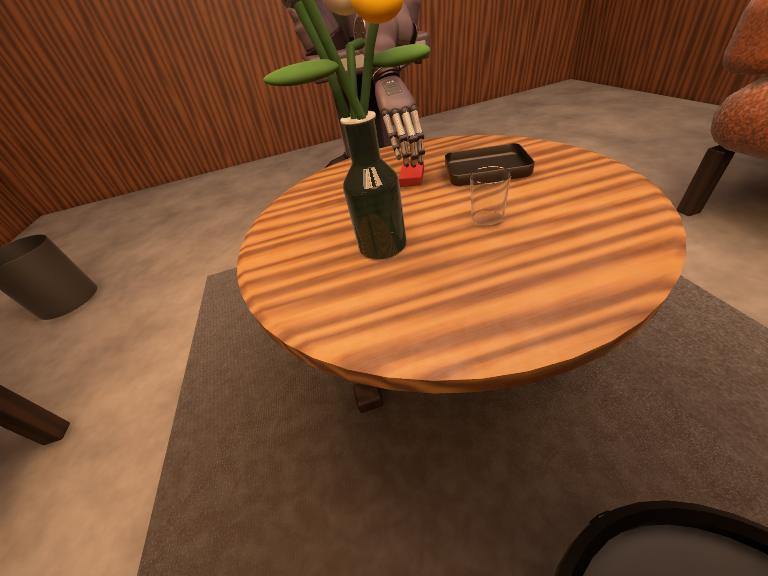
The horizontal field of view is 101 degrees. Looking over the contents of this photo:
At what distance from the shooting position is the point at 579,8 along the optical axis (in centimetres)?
267.3

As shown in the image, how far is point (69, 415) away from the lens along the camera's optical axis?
103.8 cm

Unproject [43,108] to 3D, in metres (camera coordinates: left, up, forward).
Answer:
(2.324, 1.225, 2.149)

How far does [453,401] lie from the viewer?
862 mm

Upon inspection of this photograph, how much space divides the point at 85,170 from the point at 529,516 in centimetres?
343.7

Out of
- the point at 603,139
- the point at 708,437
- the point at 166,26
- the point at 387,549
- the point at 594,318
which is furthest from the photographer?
the point at 166,26

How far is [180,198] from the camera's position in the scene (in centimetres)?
232.8

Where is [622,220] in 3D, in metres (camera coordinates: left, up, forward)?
(-0.400, 0.113, 0.529)

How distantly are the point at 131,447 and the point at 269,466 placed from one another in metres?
0.454

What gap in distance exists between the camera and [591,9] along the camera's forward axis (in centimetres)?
264.0

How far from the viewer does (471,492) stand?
70.3 cm

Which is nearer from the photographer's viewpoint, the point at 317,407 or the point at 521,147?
the point at 521,147

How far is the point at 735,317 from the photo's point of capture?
91.4 centimetres

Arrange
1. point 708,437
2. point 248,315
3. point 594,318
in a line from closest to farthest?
point 594,318 → point 708,437 → point 248,315

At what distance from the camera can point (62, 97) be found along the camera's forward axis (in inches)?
84.29

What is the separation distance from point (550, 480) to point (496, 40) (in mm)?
3232

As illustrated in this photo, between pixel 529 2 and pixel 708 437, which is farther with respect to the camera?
pixel 529 2

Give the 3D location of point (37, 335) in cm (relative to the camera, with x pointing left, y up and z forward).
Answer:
(152.1, -20.9, 138.2)

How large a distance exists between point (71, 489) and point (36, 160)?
2682mm

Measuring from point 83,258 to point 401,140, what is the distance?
2179 mm

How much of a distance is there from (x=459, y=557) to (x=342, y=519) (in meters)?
0.256

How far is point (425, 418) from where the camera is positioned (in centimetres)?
84.0

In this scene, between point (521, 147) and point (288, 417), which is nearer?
point (521, 147)
